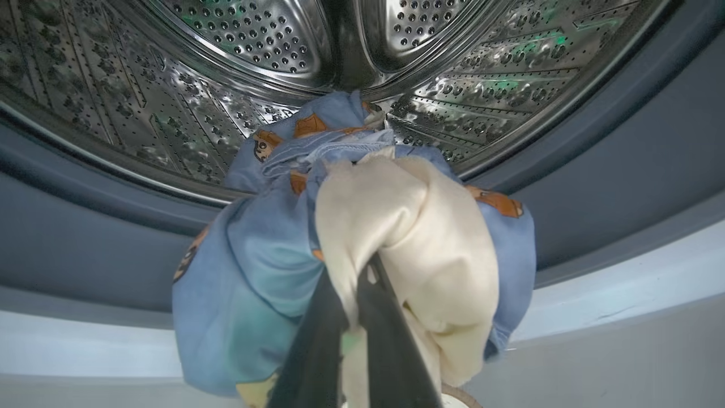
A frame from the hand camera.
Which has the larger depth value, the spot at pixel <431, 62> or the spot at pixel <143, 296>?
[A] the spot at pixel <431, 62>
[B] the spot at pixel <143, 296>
[A] the spot at pixel <431, 62>
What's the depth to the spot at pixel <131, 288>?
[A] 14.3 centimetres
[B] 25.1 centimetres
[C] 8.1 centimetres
[A] 14.3 centimetres
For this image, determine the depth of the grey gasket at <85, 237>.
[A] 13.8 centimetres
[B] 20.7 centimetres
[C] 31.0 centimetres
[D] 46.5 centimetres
[A] 13.8 centimetres
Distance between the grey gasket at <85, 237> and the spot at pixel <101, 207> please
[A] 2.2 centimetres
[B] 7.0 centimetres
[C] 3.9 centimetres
[A] 2.2 centimetres
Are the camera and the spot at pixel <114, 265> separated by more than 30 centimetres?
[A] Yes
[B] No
[B] No
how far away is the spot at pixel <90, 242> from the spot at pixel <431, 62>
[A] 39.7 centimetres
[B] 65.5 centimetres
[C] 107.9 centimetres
[A] 39.7 centimetres
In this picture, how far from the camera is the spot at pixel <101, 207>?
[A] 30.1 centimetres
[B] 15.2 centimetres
[B] 15.2 centimetres
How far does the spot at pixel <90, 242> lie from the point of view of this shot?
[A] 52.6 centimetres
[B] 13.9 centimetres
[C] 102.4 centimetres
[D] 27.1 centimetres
[B] 13.9 centimetres
